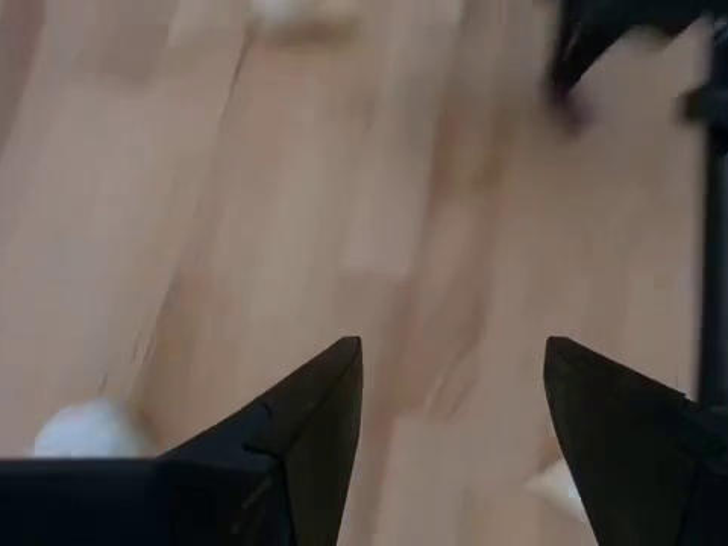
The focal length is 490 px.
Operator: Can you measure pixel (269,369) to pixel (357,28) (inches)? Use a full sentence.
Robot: The vector from pixel (269,369) to pixel (357,28) has a length of 9.2 in.
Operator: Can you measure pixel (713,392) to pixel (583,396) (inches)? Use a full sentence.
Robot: The vector from pixel (713,392) to pixel (583,396) has a length of 11.5 in.
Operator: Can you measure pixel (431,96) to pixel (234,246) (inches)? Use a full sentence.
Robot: The vector from pixel (431,96) to pixel (234,246) has a length of 6.5 in.
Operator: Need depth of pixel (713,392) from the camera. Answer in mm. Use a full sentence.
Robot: Relative to the camera, pixel (713,392) sits at a depth of 297 mm.
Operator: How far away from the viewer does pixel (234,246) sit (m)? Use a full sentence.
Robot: The estimated depth of pixel (234,246) from the camera is 0.300 m.
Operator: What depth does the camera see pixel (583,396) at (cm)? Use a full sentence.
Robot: In this image, the depth of pixel (583,396) is roughly 8.3 cm.
